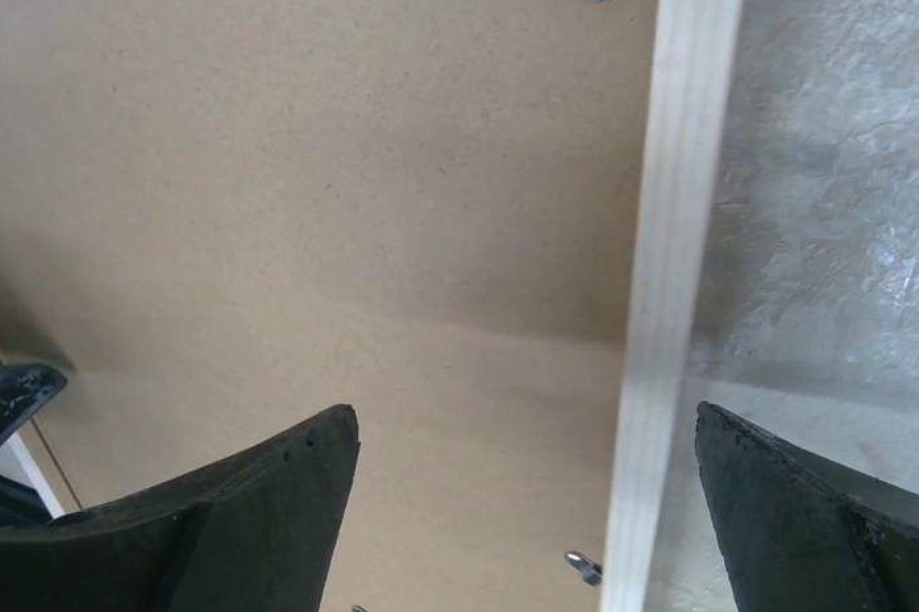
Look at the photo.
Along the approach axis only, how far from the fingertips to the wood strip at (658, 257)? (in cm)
Around 2.4 centimetres
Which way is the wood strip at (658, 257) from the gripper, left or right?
Right
